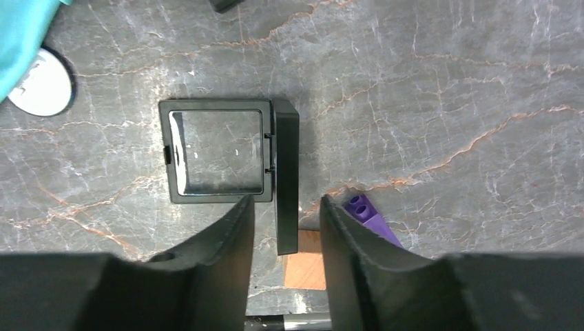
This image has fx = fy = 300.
Seen from the camera, the surface at column 120, row 194 lies at a depth of 20.8 cm.
From the viewpoint of this photo, the surface at column 78, row 136 is 19.4 cm away.
From where the picture was taken, the surface at column 158, row 84 is about 18.7 cm away.
In the depth comparison of the surface at column 521, row 194 and the surface at column 468, row 310, the closer one is the surface at column 468, row 310.
The distance from the camera to the surface at column 111, row 145 is 19.7 cm.
The surface at column 54, row 198 is at a depth of 20.6 cm.
The surface at column 468, row 310 lies at a distance from the surface at column 78, row 136 of about 23.0 cm.
